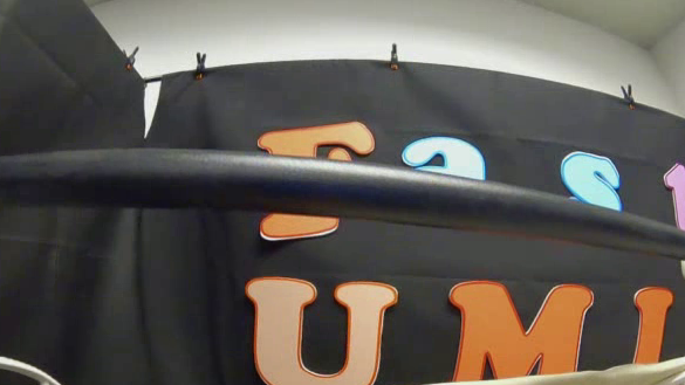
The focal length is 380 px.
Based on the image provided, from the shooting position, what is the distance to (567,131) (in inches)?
35.84

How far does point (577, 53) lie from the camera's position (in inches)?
44.97

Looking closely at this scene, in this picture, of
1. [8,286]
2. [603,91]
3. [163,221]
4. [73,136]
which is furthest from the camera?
[603,91]

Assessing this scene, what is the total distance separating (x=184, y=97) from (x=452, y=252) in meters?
0.868

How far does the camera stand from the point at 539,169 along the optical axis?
33.58 inches

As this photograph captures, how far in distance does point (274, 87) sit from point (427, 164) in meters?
0.481

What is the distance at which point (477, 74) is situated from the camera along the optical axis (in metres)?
1.019

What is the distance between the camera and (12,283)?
39.8 centimetres

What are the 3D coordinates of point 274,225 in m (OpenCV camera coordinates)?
(-0.148, 0.079, 0.806)

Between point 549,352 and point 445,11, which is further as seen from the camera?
point 445,11

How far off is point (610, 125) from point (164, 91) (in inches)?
52.58

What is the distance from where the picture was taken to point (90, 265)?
61.1cm

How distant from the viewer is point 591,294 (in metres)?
0.686

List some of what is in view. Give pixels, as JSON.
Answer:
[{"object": "black rail", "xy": [273, 181]}]

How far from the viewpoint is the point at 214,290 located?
0.770 metres

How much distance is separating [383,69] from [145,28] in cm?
96.6

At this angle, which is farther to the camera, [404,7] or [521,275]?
[404,7]

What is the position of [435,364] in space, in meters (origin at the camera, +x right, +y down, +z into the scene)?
(0.192, 0.377, 0.654)
